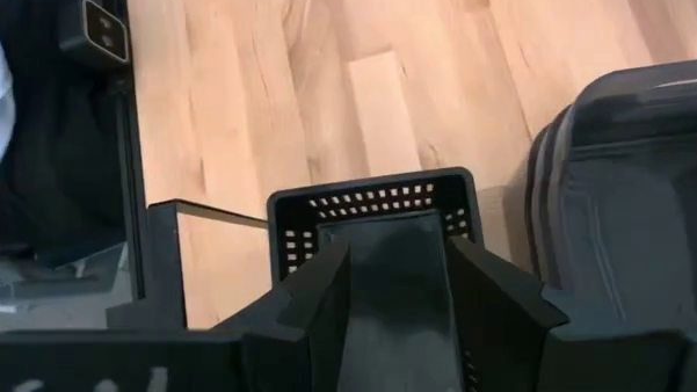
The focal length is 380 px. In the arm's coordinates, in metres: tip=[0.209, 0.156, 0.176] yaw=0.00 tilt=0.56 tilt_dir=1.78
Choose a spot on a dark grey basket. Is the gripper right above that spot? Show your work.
Dark grey basket: at (650, 208)
Where the gripper would land: (412, 252)
Offset right in the picture ≈ 0.175 m
Offset up in the picture ≈ 0.034 m
Picture right, in the arm's axes = (cos(yaw), sin(yaw)) = (cos(0.00), sin(0.00)) = (1.000, 0.000)
Picture up, in the arm's axes = (-sin(yaw), cos(yaw)) = (0.000, 1.000)
Move = offset right × picture right + offset up × picture up = 0.175 × (1.000, 0.000) + 0.034 × (0.000, 1.000) = (0.175, 0.034) m
New position = tip + move = (0.209, 0.156) + (0.175, 0.034) = (0.384, 0.190) m
Length of the move = √(0.175² + 0.034²) = 0.178 m
Lined up (within 0.02 m)? 0.178 ≥ 0.02, so no
